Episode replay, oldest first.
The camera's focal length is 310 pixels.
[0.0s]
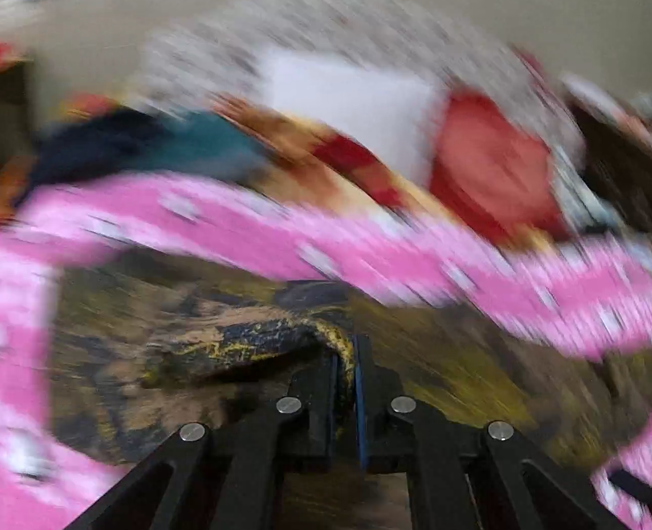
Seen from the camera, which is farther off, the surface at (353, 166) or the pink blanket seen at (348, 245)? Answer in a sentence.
In terms of distance to the camera, between the surface at (353, 166) and the pink blanket seen at (348, 245) the larger belongs to the surface at (353, 166).
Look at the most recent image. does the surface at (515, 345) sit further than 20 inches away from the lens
No
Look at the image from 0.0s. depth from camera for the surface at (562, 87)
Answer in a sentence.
The surface at (562, 87) appears at a camera distance of 32.5 inches.
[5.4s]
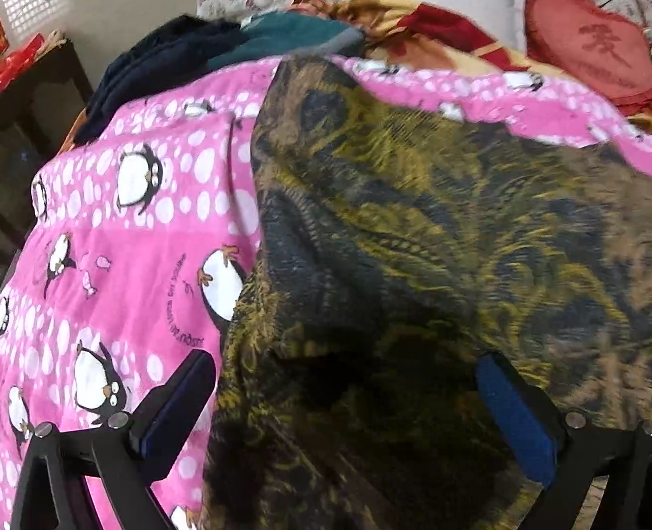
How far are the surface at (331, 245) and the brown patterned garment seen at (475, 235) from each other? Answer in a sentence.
The distance of the surface at (331, 245) from the brown patterned garment seen at (475, 235) is about 2.6 inches.
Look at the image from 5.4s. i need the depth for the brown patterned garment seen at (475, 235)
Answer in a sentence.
The depth at the brown patterned garment seen at (475, 235) is 5.1 inches.
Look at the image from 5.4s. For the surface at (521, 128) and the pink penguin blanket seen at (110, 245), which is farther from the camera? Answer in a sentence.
As for the surface at (521, 128) and the pink penguin blanket seen at (110, 245), the farther away is the surface at (521, 128).
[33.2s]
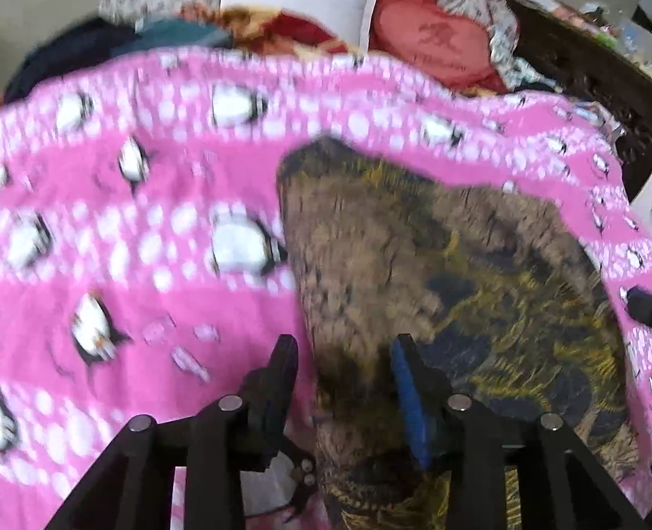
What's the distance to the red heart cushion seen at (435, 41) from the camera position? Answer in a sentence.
The distance between the lens and the red heart cushion seen at (435, 41) is 24.2 inches.
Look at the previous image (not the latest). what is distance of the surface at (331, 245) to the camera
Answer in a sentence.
The distance from the camera to the surface at (331, 245) is 5.0 inches.
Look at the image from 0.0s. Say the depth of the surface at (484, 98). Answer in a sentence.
Relative to the camera, the surface at (484, 98) sits at a depth of 25.8 inches.
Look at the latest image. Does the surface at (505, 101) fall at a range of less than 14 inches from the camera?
No
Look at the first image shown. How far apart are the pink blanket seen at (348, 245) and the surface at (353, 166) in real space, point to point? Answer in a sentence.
Measured in 3D, the distance from the pink blanket seen at (348, 245) to the surface at (353, 166) is 8.0 inches.
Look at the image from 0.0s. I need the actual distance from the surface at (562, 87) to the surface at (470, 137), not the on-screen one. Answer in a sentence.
Between the surface at (562, 87) and the surface at (470, 137), the distance is 28.8 inches.
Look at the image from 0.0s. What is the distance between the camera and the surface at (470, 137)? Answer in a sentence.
Looking through the camera, the surface at (470, 137) is about 25.6 inches away.
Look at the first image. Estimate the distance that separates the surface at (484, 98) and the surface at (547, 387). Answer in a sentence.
The estimated distance from the surface at (547, 387) to the surface at (484, 98) is 28.8 inches.
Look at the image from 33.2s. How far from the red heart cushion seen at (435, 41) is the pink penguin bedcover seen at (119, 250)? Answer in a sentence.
The distance from the pink penguin bedcover seen at (119, 250) to the red heart cushion seen at (435, 41) is 32.5 inches.
